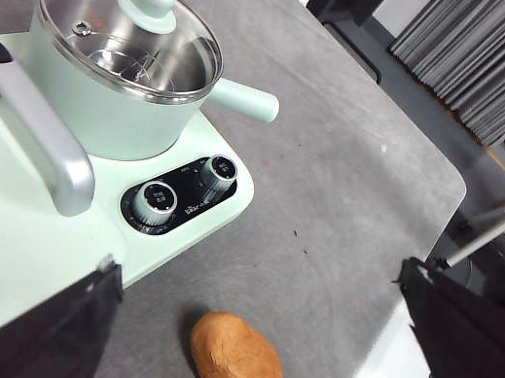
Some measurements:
For alignment with the lid at x=117, y=20, the direction of travel is left.
On the wrist cam picture, the lid at x=117, y=20 is away from where the fingers aim, vertically, by six centimetres up.
The side of the gripper that the knob at x=154, y=205 is on is the left.
The fingertips would come level with the lid at x=117, y=20 after a forward move of twenty-seven centimetres.
